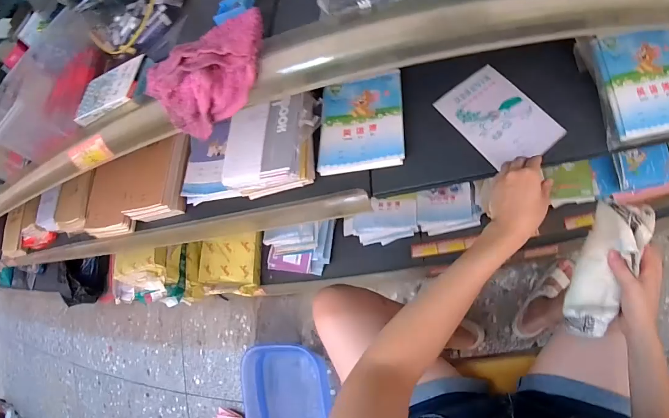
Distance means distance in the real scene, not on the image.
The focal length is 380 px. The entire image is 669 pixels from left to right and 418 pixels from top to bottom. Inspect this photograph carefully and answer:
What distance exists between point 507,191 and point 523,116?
7.31 inches

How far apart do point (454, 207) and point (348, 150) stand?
0.426m

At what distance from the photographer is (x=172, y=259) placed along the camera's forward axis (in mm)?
1033

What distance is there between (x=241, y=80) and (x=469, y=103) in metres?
0.411

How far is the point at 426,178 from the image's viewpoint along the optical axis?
1.852 ft

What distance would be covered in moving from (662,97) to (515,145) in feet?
0.862

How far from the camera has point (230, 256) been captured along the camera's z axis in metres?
1.129

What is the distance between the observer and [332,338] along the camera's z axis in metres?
0.685

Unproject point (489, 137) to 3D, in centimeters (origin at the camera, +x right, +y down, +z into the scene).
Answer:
(23.9, -11.1, 54.3)

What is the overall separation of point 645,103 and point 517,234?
1.023 feet

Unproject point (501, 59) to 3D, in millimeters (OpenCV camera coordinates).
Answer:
(292, -270, 588)

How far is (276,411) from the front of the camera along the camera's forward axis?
1.082 meters

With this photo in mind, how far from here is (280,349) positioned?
108.5 cm

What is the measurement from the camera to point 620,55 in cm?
43.5

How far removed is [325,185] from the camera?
25.05 inches

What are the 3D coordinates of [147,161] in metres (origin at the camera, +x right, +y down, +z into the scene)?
(-0.425, -0.096, 0.765)

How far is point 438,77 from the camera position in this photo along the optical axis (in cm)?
61.0

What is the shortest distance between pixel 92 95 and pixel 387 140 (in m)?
0.461
